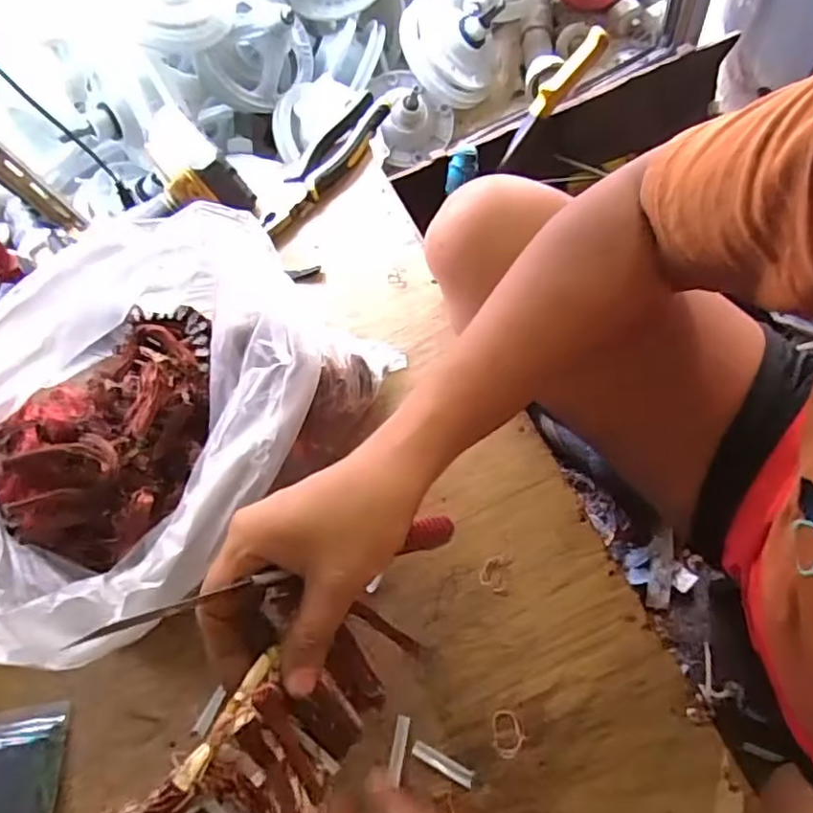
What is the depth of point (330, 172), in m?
0.598
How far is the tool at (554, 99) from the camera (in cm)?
68.0
